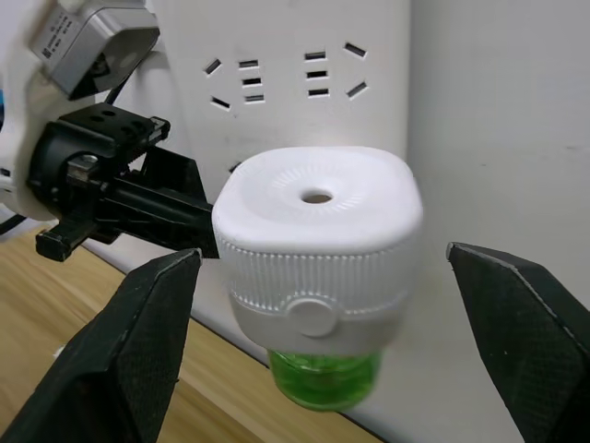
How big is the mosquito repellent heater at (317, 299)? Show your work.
Physical span ≈ 9.7 cm
Endpoints: (317, 148), (317, 410)
Span in the image = 410 - 148 = 262 px
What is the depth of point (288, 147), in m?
0.13
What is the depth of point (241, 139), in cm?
13.3
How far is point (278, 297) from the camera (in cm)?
9.0
